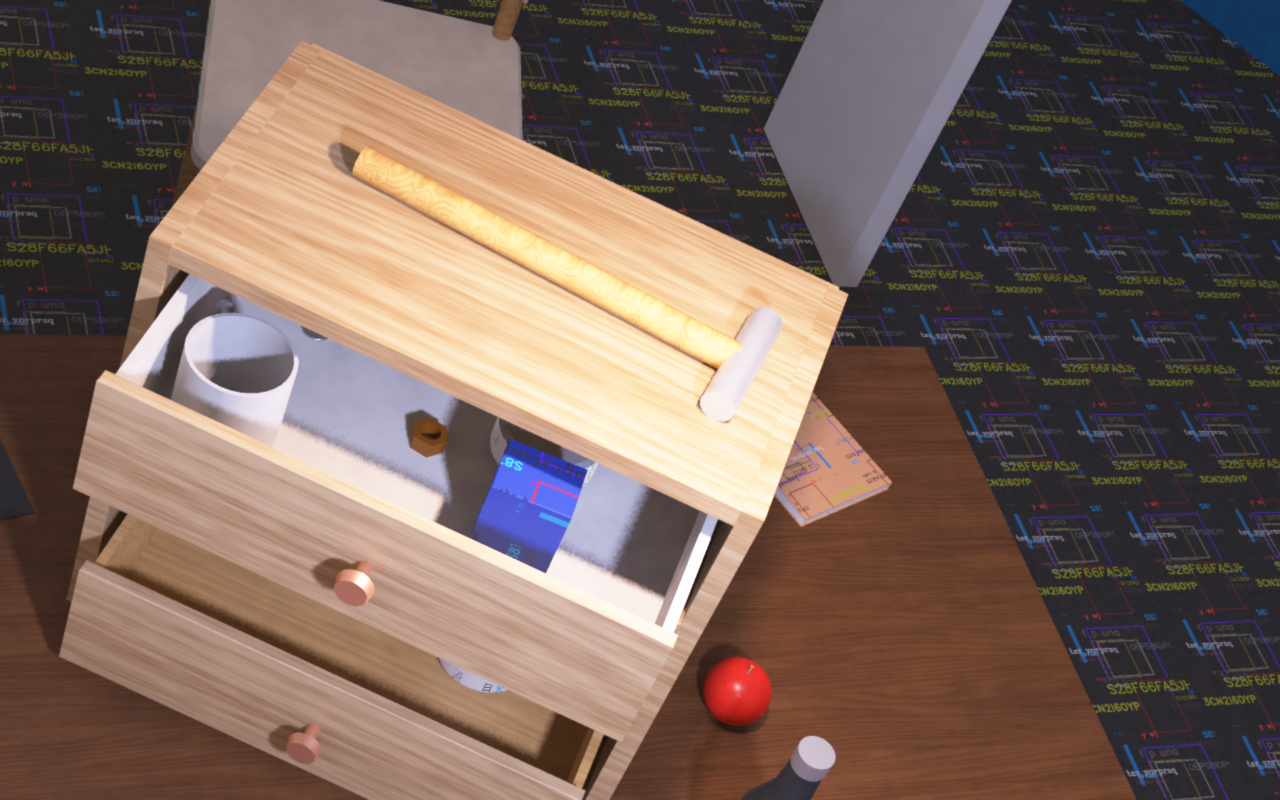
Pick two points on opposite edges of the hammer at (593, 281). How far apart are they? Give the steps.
Real size: about 33.7 cm
Endpoints: (361, 152), (757, 372)
Size in the image = sqrt((757 - 361)^2 + (372 - 152)^2) = 453 px
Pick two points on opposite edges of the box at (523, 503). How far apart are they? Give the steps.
Real size: about 6.3 cm
Endpoints: (488, 489), (569, 522)
Size in the image = sqrt((569 - 488)^2 + (522 - 489)^2) = 87 px
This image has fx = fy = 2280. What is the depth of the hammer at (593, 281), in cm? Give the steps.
Depth = focal length * real size / size in the image = 2280 * 33.7 / 453 = 169.6 cm
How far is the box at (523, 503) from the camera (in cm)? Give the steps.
Depth = focal length * real size / size in the image = 2280 * 6.3 / 87 = 165.1 cm
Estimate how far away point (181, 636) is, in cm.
176.6
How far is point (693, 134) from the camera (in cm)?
401.3
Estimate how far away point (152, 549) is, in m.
1.928
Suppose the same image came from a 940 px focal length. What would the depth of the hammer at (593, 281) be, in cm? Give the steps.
Depth = focal length * real size / size in the image = 940 * 33.7 / 453 = 69.9 cm
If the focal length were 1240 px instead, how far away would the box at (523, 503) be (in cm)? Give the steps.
Depth = focal length * real size / size in the image = 1240 * 6.3 / 87 = 89.8 cm
